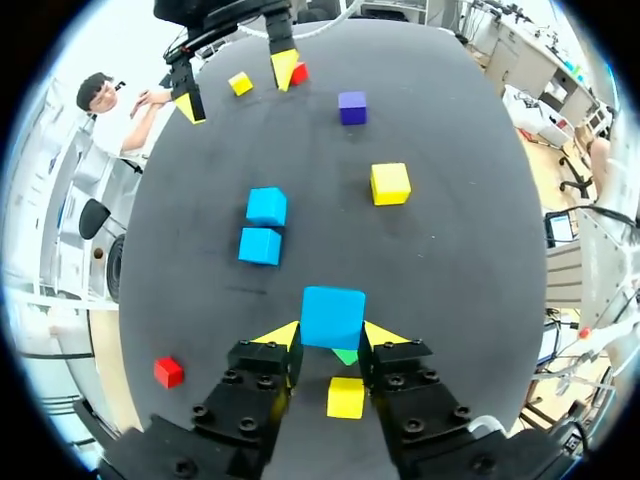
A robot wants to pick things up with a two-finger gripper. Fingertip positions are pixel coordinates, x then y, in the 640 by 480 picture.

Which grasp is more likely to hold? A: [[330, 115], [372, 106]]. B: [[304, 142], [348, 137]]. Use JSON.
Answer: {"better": "A", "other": "misses"}

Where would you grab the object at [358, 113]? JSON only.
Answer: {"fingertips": [[332, 114], [373, 112]]}

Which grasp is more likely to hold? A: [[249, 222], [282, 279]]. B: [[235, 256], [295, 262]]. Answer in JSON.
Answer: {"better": "B", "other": "blocked"}

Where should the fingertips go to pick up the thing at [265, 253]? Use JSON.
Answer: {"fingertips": [[235, 254], [298, 242]]}

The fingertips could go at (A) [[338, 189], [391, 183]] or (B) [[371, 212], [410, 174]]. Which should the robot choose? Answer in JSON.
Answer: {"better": "B", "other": "finger_hits_object"}

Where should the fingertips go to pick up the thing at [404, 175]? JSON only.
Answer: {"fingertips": [[361, 191], [413, 186]]}

